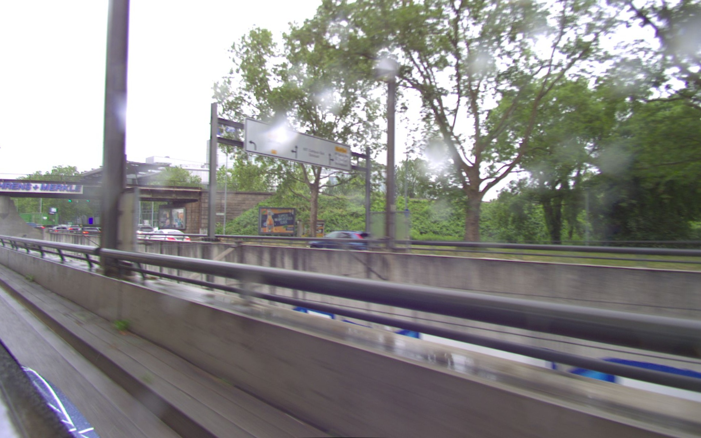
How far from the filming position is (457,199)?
76.7ft

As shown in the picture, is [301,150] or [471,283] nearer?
[471,283]

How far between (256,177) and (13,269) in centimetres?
2873

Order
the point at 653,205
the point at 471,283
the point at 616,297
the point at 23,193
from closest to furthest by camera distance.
1. the point at 616,297
2. the point at 471,283
3. the point at 653,205
4. the point at 23,193

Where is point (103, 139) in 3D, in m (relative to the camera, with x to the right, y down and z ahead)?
(-3.66, -1.15, 5.52)

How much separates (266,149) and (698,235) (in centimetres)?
3151

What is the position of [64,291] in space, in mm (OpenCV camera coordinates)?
(-5105, 1311, 6620)

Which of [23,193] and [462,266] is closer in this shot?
[462,266]

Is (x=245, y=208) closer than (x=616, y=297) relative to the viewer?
No

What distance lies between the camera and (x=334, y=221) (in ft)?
148

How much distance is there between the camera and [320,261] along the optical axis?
1334 centimetres

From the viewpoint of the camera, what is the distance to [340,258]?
1266 centimetres

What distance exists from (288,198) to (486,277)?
32.7 metres

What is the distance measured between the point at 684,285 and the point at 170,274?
73.0 ft

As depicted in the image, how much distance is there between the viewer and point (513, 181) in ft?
118

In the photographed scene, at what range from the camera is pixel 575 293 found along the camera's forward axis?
26.6ft

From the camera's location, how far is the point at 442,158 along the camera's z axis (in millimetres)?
28633

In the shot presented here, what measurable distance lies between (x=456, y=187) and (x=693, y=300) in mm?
18744

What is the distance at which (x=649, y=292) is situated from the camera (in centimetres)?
726

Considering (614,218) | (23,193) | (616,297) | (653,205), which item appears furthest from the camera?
(23,193)

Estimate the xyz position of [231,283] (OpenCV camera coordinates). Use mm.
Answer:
(-5347, 2990, 17167)

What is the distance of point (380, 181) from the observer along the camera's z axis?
3425 cm

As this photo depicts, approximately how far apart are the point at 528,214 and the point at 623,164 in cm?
1128
